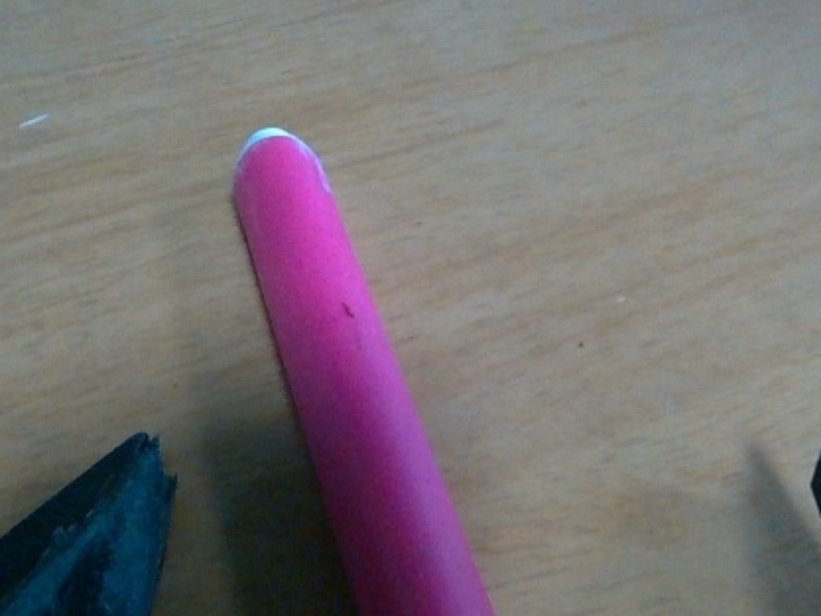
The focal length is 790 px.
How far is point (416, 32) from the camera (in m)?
0.170
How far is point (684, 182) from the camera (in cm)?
14.8
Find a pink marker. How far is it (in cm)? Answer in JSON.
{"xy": [371, 463], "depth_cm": 9.7}
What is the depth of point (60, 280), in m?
0.126
